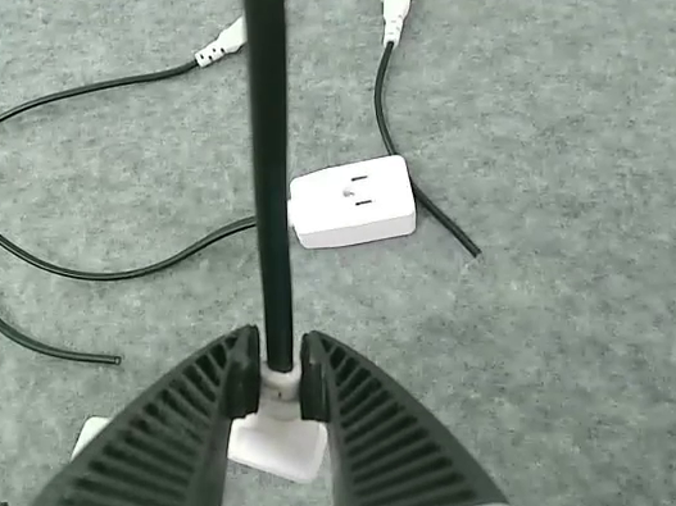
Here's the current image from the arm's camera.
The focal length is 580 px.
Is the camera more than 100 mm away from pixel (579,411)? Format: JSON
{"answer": true}
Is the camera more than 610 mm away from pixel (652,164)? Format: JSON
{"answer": false}
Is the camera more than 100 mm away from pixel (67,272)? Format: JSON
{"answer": true}
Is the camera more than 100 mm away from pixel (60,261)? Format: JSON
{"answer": true}
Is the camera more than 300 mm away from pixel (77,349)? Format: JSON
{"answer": false}
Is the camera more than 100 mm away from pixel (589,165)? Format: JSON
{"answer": true}
